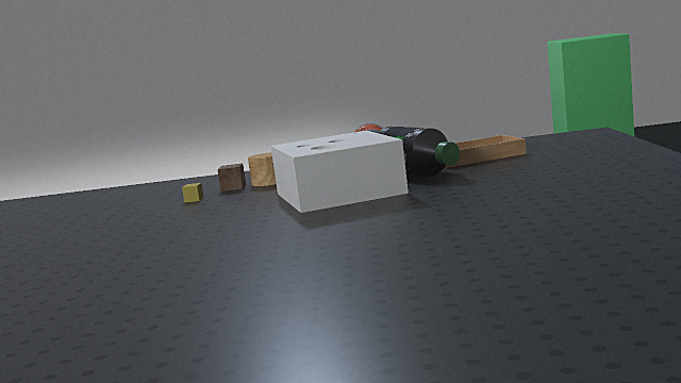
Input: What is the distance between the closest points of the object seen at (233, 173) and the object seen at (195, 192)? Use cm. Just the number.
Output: 3.8
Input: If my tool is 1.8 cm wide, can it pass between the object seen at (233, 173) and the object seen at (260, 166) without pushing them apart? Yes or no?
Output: No.
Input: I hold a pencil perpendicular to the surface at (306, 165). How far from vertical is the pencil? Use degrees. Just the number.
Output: 90
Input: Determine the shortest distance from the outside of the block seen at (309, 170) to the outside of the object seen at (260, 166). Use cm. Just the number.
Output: 7.7
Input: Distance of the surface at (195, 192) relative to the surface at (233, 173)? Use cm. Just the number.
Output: 7.1
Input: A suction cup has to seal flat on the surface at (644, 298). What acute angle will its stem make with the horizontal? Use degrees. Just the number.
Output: 90
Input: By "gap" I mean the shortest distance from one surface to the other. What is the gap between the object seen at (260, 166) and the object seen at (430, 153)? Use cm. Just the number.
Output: 13.4
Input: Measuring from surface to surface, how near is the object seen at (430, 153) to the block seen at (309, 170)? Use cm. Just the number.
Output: 1.4
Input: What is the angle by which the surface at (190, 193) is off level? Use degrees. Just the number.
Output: 89
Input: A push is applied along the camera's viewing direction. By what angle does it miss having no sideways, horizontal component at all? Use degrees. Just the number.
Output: 79
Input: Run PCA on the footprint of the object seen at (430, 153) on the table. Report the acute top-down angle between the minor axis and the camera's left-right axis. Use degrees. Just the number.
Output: 31
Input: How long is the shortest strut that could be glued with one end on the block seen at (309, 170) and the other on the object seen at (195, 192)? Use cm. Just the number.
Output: 11.0
